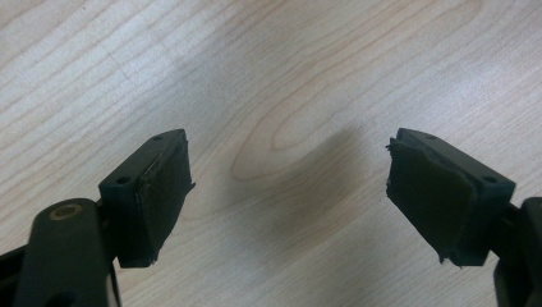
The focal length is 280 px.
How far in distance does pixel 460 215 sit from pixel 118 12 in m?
0.146

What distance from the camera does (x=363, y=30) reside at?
0.116 meters

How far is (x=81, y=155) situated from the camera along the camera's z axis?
0.124 metres

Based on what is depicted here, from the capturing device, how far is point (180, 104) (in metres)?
0.121

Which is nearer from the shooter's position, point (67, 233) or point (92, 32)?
point (67, 233)

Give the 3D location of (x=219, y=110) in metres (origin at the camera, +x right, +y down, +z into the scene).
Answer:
(-0.023, -0.019, 0.121)

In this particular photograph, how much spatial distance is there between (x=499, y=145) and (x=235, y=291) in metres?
0.132

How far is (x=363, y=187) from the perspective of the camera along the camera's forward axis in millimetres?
121

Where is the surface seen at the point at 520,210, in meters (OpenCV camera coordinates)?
(0.058, 0.013, 0.064)

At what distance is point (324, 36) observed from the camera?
0.117 metres

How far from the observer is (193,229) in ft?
0.410

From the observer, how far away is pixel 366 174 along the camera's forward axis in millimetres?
121

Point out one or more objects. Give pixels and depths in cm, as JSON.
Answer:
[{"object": "desk", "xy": [256, 77], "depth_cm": 11.9}]

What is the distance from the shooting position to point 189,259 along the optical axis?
0.126 meters

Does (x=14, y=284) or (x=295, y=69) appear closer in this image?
(x=14, y=284)

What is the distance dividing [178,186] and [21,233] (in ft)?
0.310

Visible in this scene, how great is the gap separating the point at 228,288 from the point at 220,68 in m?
0.099
